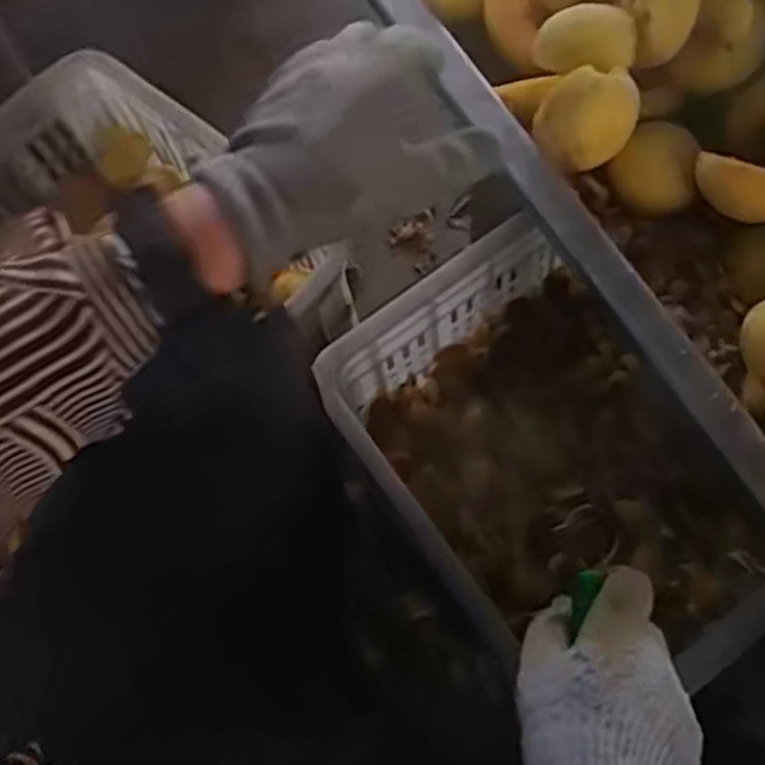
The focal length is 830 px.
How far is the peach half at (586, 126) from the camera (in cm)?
50.0
